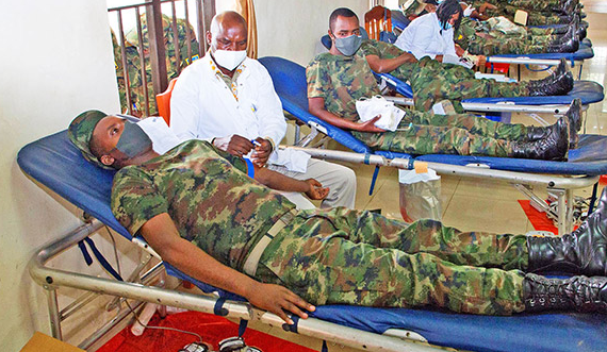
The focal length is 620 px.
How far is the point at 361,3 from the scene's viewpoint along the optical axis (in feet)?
19.3

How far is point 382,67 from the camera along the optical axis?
435 centimetres

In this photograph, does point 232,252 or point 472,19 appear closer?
point 232,252

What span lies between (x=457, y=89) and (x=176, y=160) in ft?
8.30

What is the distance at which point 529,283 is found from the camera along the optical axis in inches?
67.8

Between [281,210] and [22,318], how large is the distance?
1.02 meters

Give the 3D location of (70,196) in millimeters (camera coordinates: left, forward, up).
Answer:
(740, 1972, -64)

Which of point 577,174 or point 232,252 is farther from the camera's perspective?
point 577,174

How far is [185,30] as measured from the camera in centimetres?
358

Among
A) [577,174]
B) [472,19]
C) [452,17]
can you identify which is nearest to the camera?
[577,174]

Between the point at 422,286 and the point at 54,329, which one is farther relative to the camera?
the point at 54,329

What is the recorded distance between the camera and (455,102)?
4.01 metres

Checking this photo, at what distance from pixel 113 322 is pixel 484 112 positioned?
8.82 ft

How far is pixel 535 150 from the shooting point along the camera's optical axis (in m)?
2.94

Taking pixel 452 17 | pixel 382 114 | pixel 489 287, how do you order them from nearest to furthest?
1. pixel 489 287
2. pixel 382 114
3. pixel 452 17

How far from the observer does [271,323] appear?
175 cm

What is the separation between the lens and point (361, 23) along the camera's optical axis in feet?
19.8

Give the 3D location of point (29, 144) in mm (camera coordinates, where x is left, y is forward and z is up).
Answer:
(928, 2100, 108)

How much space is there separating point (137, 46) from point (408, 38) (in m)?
2.54

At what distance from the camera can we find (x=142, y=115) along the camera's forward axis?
10.8 ft

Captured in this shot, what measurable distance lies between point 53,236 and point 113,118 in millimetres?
539

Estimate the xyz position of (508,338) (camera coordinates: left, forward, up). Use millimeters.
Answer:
(-530, 1595, -421)

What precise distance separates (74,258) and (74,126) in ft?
1.96
